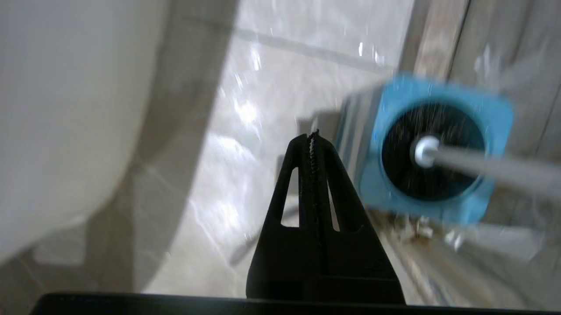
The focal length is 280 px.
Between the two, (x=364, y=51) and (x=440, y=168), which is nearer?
(x=440, y=168)

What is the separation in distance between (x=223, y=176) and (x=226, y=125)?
0.07m

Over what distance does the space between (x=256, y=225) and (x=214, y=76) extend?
0.20 m

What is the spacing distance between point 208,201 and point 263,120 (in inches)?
5.12

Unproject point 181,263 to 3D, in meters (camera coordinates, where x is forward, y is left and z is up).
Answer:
(0.377, 0.135, -0.141)

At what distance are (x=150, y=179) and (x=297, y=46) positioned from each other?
0.817 ft

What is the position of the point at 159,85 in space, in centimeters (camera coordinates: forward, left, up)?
(34.8, 15.1, 9.0)

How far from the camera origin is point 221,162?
367 mm

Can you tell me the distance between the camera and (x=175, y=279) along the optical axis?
15.02 inches

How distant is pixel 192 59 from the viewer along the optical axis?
34.7cm

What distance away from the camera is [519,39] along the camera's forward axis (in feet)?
1.02

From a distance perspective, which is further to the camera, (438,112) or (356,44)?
(356,44)

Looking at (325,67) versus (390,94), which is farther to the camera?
(325,67)

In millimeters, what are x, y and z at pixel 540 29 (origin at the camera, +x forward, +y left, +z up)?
(310, -285, 143)

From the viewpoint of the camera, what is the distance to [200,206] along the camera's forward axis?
14.67 inches

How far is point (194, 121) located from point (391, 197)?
256 millimetres

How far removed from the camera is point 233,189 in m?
0.37

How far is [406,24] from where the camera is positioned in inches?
13.10

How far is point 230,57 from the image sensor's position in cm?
34.3

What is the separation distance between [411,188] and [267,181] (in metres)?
0.20

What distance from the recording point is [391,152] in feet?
0.65
